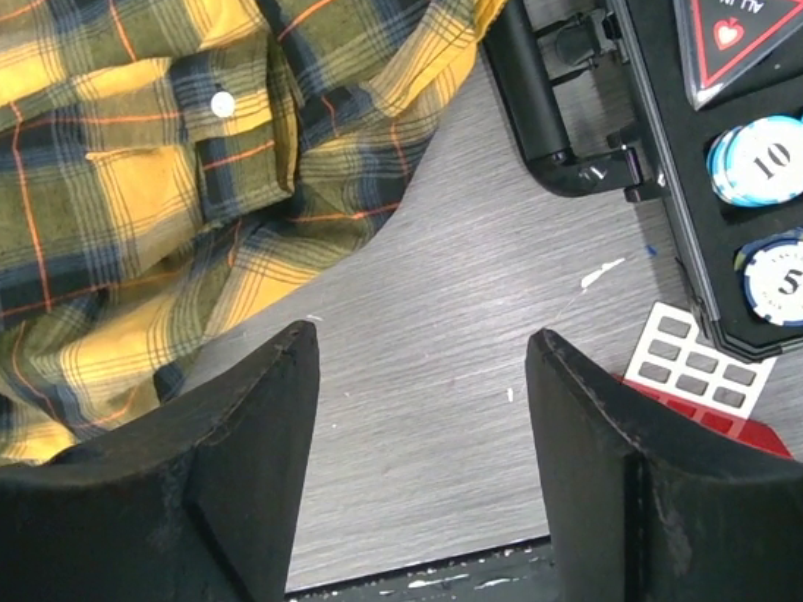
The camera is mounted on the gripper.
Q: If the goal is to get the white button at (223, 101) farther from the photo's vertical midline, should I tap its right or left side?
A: right
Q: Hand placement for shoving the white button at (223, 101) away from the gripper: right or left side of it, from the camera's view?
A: right
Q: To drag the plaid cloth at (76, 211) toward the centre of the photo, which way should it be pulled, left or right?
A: right
